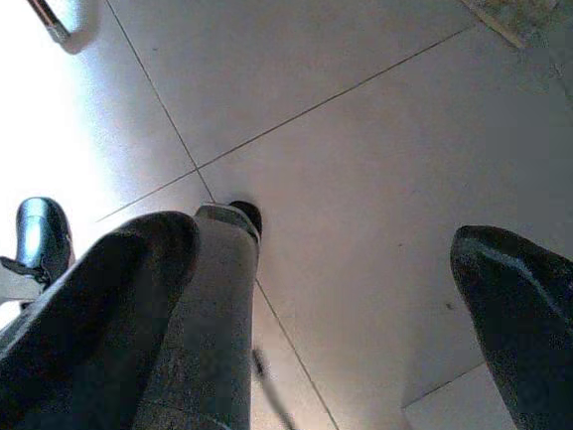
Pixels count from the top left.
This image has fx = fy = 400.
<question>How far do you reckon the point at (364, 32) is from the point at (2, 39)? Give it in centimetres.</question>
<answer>52.6 cm</answer>
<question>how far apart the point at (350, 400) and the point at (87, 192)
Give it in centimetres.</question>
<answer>51.4 cm</answer>
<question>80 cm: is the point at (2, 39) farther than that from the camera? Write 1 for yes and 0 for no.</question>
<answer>0</answer>
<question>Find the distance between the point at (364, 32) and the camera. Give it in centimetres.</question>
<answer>58.6 cm</answer>
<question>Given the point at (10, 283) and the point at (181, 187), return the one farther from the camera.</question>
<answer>The point at (181, 187)</answer>
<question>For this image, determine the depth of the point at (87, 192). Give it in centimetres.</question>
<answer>59.9 cm</answer>
